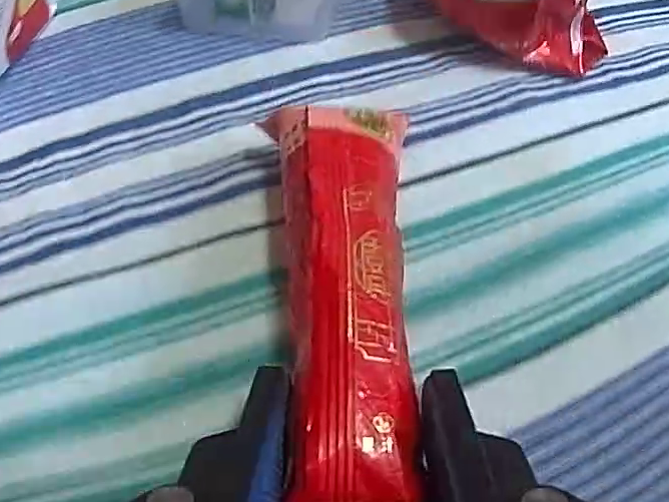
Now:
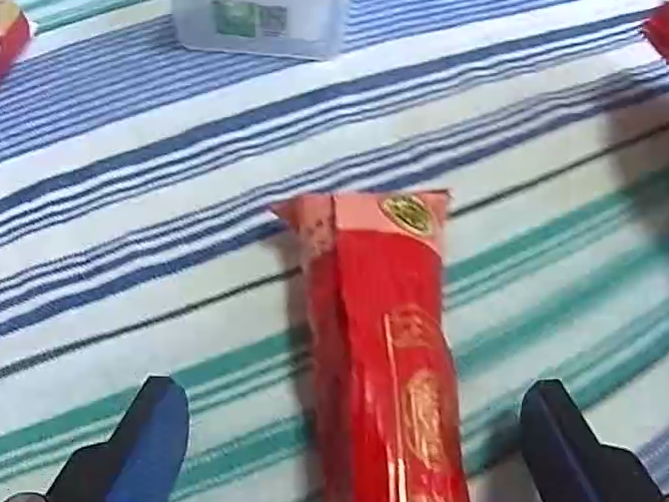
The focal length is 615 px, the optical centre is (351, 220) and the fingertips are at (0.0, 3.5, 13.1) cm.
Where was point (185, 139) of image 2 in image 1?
[180, 109]
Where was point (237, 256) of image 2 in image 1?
[217, 209]
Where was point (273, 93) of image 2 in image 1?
[262, 71]
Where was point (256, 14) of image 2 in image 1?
[250, 0]
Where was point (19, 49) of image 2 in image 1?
[39, 27]
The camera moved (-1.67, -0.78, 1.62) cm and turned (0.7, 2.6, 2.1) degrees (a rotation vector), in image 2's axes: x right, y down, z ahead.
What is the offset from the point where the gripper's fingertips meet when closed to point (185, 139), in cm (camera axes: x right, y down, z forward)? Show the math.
Same point in image 1: (180, 109)
Lens distortion: small
With the camera's turn undone = (180, 109) rotated by (-0.7, -2.6, -2.1) degrees = (146, 122)
Parallax in x = 146 - 185 = -39 px
Pixels from centre = 146 - 351 = -205 px
Depth = (focal length * move right - pixels from centre * move ahead) / parallax = (615 * (-1.67) - (-205) * 1.62) / (-39) = (-1027.05 - (-332.1)) / (-39) = -694.95 / (-39) = 17.8 cm
Right of the camera ≈ -5.0 cm
Down from the camera ≈ -2.4 cm
From the fingertips = (right, down, depth) - fingertips = (-5.0, -2.4, 17.8) - (0.0, 3.5, 13.1) = (-5.0, -5.9, 4.7) cm
Between the fingers? no
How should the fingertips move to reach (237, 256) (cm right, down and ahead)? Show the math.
Same point in image 1: (217, 209)
Lens distortion: small
With the camera's turn undone = (217, 209) rotated by (-0.7, -2.6, -2.1) degrees = (187, 222)
Parallax in x = 187 - 237 = -50 px
Pixels from centre = 187 - 351 = -164 px
Depth = (focal length * move right - pixels from centre * move ahead) / parallax = (615 * (-1.67) - (-164) * 1.62) / (-50) = (-1027.05 - (-265.68)) / (-50) = -761.37 / (-50) = 15.2 cm
Right of the camera = (x - centre x) * depth / focal length = (237 - 351) * 15.2 / 615 = -2.8 cm
Down from the camera = (y - centre y) * depth / focal length = (256 - 220) * 15.2 / 615 = 0.9 cm
From the fingertips = (right, down, depth) - fingertips = (-2.8, 0.9, 15.2) - (0.0, 3.5, 13.1) = (-2.8, -2.6, 2.1) cm
Between the fingers? no
